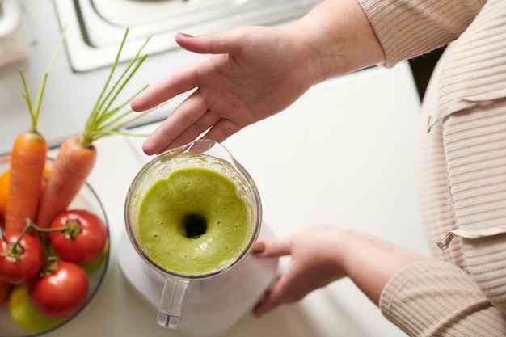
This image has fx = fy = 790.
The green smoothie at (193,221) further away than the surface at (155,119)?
no
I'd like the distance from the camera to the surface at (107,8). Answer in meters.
1.026m
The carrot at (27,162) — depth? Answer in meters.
0.869m
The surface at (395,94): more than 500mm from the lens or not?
yes
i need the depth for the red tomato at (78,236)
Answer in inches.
33.5in
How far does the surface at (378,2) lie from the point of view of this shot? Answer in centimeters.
85.7cm
